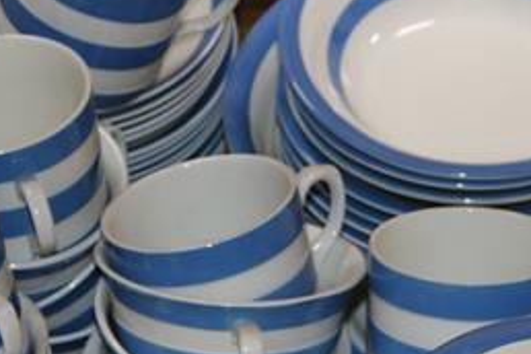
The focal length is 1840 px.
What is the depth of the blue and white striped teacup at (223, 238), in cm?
99.5
